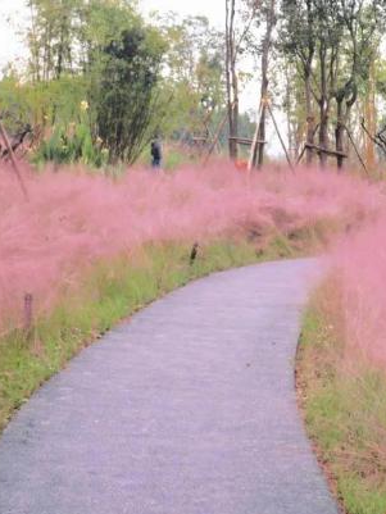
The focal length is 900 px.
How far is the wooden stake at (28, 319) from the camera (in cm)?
747.7
